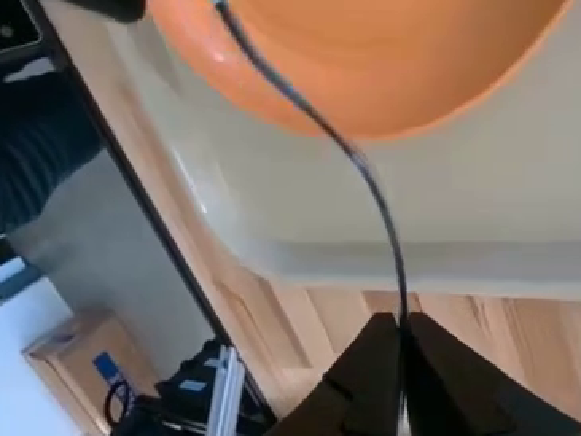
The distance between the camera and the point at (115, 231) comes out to 248 centimeters.
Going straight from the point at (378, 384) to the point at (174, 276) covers 235 centimeters.
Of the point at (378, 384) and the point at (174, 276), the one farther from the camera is the point at (174, 276).
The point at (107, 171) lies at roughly 224 centimeters from the camera.
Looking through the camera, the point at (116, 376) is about 295 centimeters away.
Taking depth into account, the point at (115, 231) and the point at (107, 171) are 35 centimeters apart.
